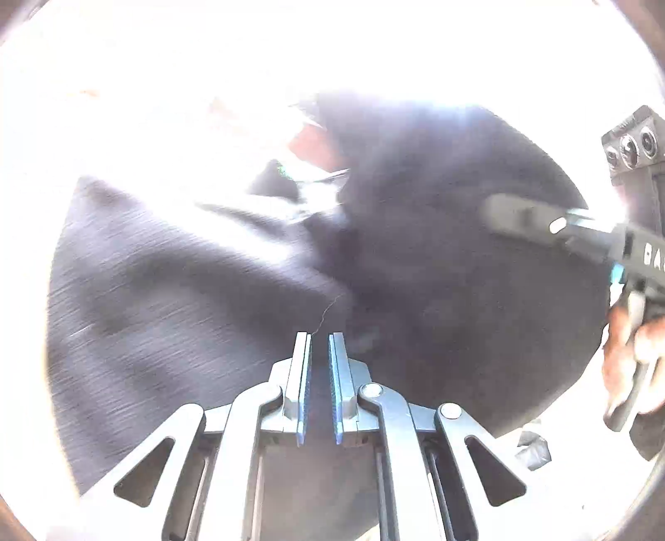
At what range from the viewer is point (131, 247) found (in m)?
0.109

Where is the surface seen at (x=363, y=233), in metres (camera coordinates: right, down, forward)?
(0.026, -0.026, 0.162)

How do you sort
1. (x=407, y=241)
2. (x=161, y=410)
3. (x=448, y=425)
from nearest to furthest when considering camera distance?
(x=448, y=425), (x=161, y=410), (x=407, y=241)

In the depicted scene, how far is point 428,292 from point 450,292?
0.013 m

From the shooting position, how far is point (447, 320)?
0.425 ft

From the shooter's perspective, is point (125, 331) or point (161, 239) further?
point (161, 239)

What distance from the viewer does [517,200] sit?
3.86 inches

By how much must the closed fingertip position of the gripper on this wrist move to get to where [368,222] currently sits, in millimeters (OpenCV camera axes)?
(29, -67, 30)

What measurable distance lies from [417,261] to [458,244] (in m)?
0.027

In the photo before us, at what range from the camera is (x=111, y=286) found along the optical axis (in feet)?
0.319

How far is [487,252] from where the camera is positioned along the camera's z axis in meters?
0.115

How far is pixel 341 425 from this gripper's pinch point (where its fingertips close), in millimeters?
69

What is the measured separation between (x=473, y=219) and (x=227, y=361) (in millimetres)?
144

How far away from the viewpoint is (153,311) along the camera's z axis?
106mm

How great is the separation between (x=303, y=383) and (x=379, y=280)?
9.3 cm

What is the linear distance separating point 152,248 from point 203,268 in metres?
0.032

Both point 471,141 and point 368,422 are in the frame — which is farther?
point 471,141

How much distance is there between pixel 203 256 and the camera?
128 millimetres

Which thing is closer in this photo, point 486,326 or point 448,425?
point 448,425

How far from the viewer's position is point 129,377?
83mm

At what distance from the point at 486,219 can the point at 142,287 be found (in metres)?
0.181

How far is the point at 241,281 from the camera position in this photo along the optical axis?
13.3 centimetres

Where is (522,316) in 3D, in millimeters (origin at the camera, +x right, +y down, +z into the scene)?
(106, 23, 104)

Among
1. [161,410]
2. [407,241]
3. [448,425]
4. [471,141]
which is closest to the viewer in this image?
[448,425]

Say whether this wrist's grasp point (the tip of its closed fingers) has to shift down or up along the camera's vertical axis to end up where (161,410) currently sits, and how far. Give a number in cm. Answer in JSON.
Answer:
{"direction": "down", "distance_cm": 2.4}

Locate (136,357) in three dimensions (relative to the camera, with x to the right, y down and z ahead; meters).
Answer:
(-0.085, 0.038, 0.089)

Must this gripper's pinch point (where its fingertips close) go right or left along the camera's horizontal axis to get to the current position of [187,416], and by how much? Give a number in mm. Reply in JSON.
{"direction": "left", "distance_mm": 37}
